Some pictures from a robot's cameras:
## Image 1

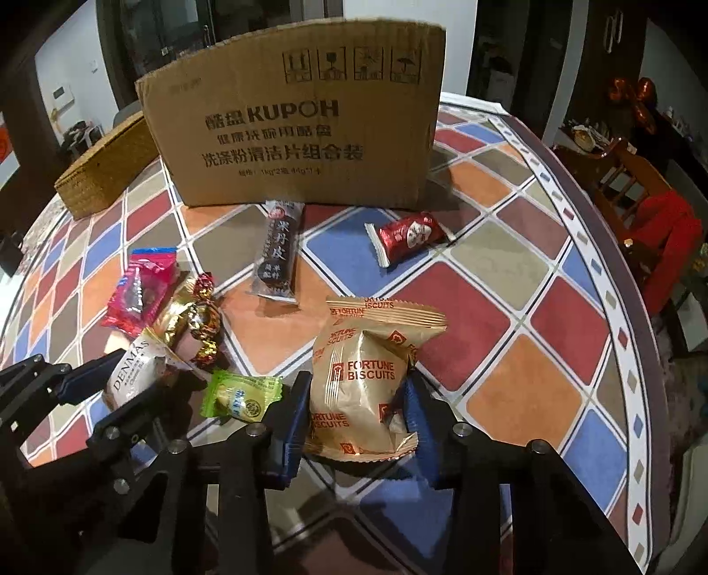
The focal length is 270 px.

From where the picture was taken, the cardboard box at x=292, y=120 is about one hundred forty-eight millimetres away.
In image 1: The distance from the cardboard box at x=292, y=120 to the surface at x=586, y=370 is two hundred sixty-four millimetres.
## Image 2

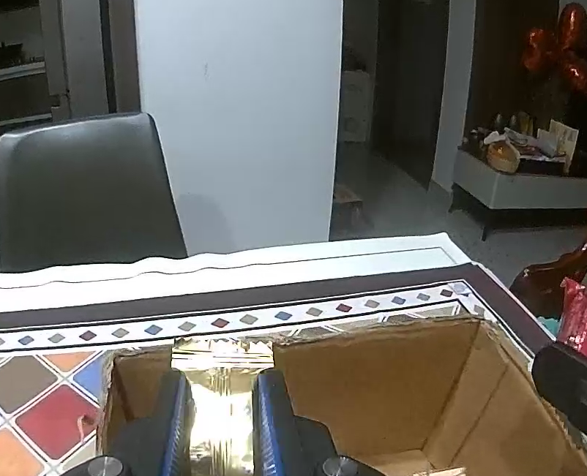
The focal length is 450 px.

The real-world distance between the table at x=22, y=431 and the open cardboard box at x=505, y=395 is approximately three hundred eighty-six millimetres.
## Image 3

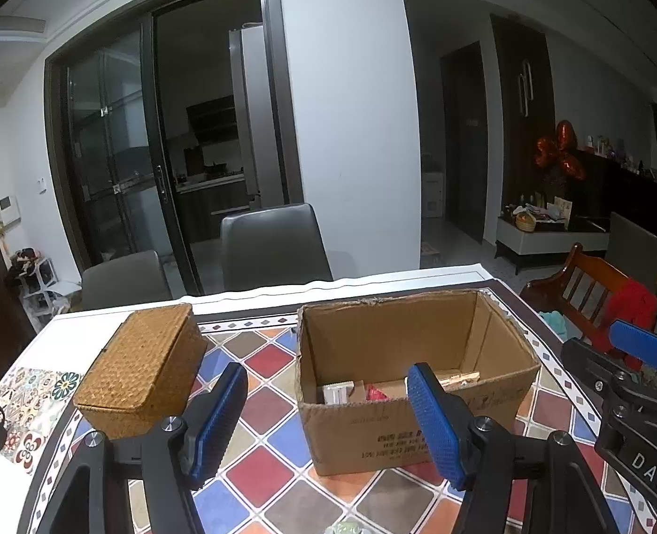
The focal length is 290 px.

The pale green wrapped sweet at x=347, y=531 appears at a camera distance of two hundred five millimetres.
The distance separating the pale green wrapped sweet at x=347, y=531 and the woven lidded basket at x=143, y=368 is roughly three hundred forty-three millimetres.
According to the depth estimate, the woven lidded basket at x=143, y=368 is three hundred thirty-six millimetres from the camera.
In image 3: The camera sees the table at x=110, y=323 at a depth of six hundred twenty-seven millimetres.
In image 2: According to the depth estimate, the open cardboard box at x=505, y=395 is two hundred forty-seven millimetres from the camera.
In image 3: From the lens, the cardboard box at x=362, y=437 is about two hundred twenty-seven millimetres away.
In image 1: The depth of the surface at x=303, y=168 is one hundred eighty-five millimetres.
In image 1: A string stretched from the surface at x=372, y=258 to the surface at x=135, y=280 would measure one hundred seventy-eight millimetres.
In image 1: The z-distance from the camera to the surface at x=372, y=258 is one hundred eighty-seven millimetres.
